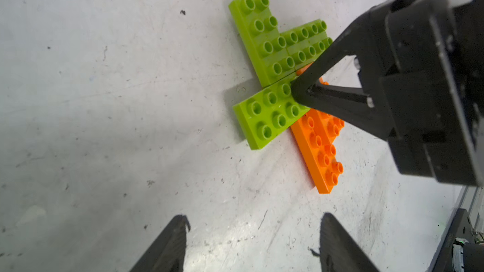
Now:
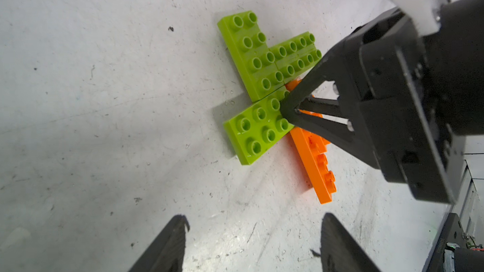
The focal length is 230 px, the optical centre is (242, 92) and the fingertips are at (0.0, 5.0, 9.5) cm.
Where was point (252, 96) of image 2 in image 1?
[263, 81]
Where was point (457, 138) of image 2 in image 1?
[483, 120]
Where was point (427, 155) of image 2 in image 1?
[455, 133]
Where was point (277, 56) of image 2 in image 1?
[288, 42]
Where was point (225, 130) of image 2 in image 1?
[236, 115]
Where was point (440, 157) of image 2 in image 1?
[469, 136]
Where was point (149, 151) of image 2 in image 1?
[161, 135]
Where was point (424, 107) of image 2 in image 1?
[455, 81]
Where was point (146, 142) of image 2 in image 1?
[159, 125]
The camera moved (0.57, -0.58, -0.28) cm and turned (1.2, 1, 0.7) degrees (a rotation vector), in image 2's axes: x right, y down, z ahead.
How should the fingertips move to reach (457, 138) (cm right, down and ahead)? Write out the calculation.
Match in image 1: (483, 120)
Lens distortion: small
Corrected for the turn = (483, 120) rotated by (-1.2, -1, -0.7) degrees = (476, 121)
Parallax in x = 476 - 457 = 19 px
Pixels from centre = 476 - 242 = 234 px
Depth = (focal length * move right - pixels from centre * move ahead) / parallax = (230 * 0.57 - 234 * (-0.28)) / 19 = (131.1 - (-65.52)) / 19 = 196.62 / 19 = 10.3 cm
Right of the camera ~ 9.6 cm
Down from the camera ~ 1.9 cm
Offset = (right, down, depth) - fingertips = (9.6, 1.9, 10.3) - (0.0, 5.0, 9.5) = (9.6, -3.1, 0.8) cm
Between the fingers? no
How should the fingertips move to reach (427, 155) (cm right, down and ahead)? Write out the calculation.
Match in image 1: (455, 133)
Lens distortion: small
Corrected for the turn = (455, 133) rotated by (-1.2, -1, -0.7) degrees = (449, 135)
Parallax in x = 449 - 427 = 22 px
Pixels from centre = 449 - 242 = 207 px
Depth = (focal length * move right - pixels from centre * move ahead) / parallax = (230 * 0.57 - 207 * (-0.28)) / 22 = (131.1 - (-57.96)) / 22 = 189.06 / 22 = 8.6 cm
Right of the camera ~ 6.9 cm
Down from the camera ~ 2.2 cm
Offset = (right, down, depth) - fingertips = (6.9, 2.2, 8.6) - (0.0, 5.0, 9.5) = (6.9, -2.8, -0.9) cm
Between the fingers? no
